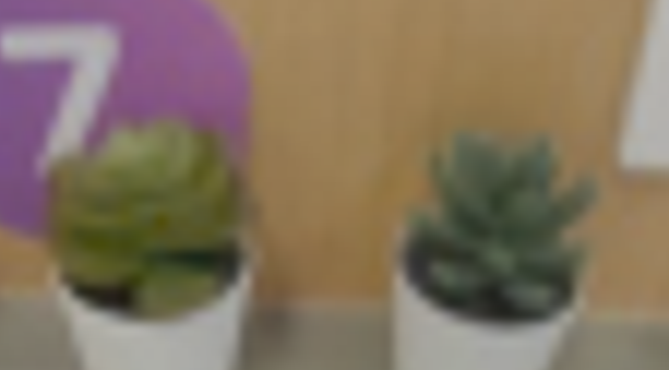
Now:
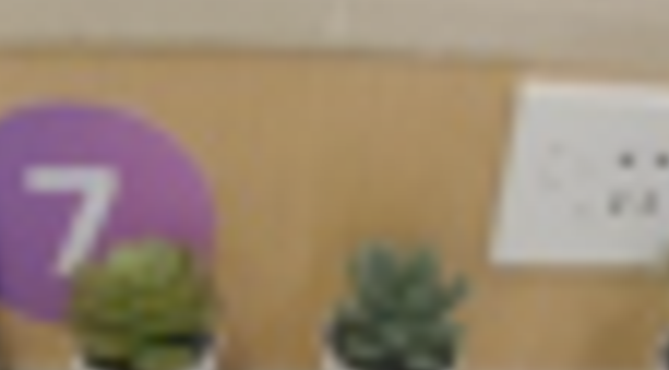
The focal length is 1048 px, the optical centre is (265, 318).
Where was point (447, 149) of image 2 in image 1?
[569, 8]
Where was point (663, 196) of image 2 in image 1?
out of view
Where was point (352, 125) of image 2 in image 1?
out of view
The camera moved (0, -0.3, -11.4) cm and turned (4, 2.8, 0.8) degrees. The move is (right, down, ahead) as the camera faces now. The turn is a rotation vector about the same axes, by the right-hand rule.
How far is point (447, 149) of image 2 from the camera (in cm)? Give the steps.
In image 1: (569, 8)
Lens distortion: too large to triangulate
Estimated depth: about 41.5 cm
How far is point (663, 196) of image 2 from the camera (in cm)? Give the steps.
In image 1: out of view, so can't triangulate
Estimated depth: about 42.5 cm
